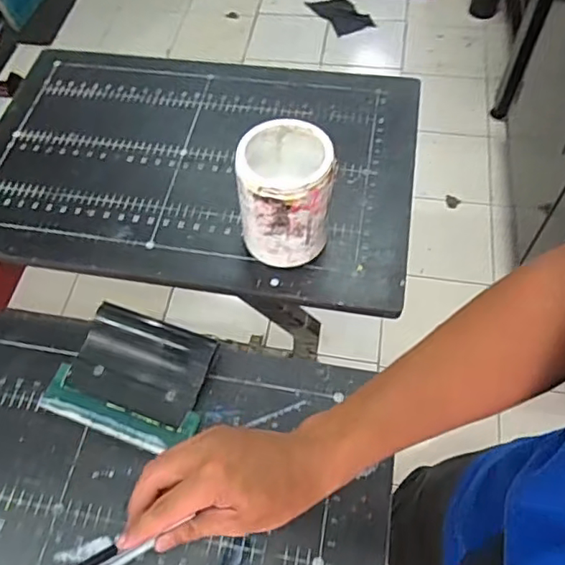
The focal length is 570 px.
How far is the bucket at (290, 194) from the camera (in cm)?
63.0
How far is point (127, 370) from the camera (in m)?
0.581
